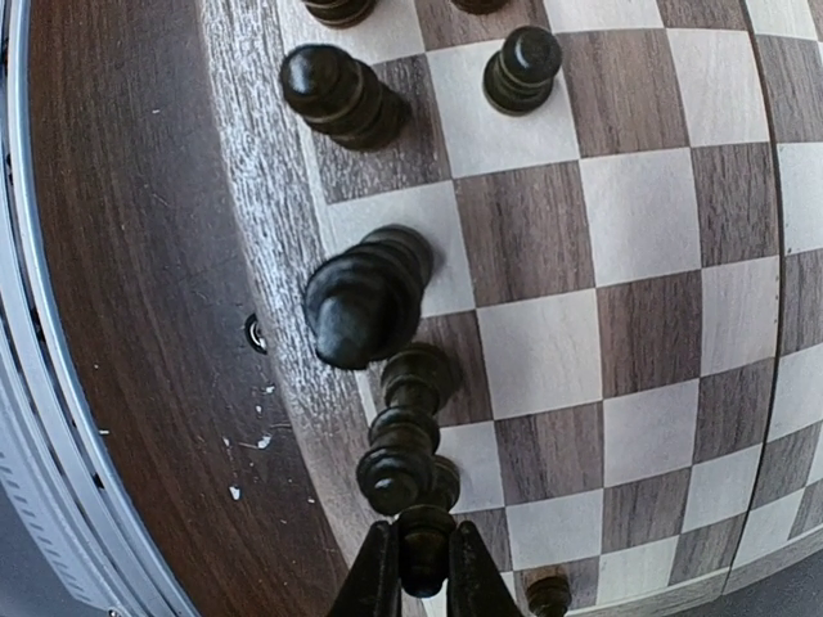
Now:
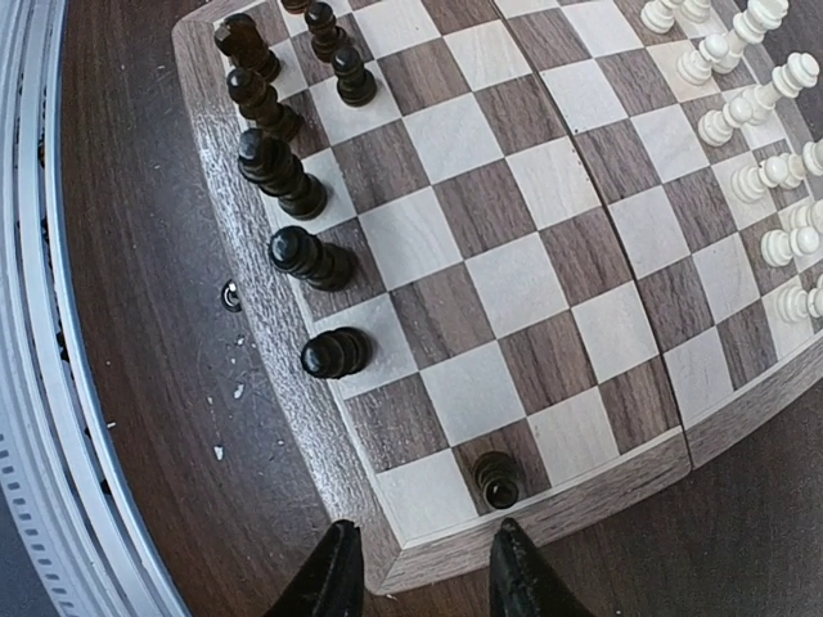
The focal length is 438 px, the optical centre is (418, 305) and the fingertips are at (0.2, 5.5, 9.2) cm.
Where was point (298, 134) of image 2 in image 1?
[398, 139]
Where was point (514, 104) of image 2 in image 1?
[736, 187]
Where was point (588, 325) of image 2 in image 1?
[699, 483]
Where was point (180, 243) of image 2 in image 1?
[187, 238]
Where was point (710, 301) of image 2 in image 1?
[813, 465]
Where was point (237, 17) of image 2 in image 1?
out of view
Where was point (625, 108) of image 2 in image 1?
out of view
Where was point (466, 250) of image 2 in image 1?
[610, 387]
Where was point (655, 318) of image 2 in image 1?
[761, 480]
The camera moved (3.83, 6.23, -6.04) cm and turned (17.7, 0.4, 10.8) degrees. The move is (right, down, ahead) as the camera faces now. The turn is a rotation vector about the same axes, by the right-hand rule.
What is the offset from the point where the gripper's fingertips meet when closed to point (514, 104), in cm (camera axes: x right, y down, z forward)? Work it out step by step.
Same point in image 1: (736, 187)
Lens distortion: too large to triangulate
Estimated depth: about 15.6 cm
Right of the camera: about 3.7 cm
Down from the camera: about -7.8 cm
From the fingertips = (right, down, depth) - fingertips = (3.7, -7.8, 15.6) - (0.2, 5.5, 9.2) = (3.5, -13.3, 6.4) cm
Would the fingertips close on that exact spot? no
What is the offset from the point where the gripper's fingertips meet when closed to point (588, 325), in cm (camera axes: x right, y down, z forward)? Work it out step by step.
Same point in image 1: (699, 483)
Lens distortion: too large to triangulate
Estimated depth: about 15.2 cm
Right of the camera: about 6.2 cm
Down from the camera: about 0.8 cm
From the fingertips = (right, down, depth) - fingertips = (6.2, 0.8, 15.2) - (0.2, 5.5, 9.2) = (6.0, -4.7, 6.0) cm
Would the fingertips close on that exact spot? no
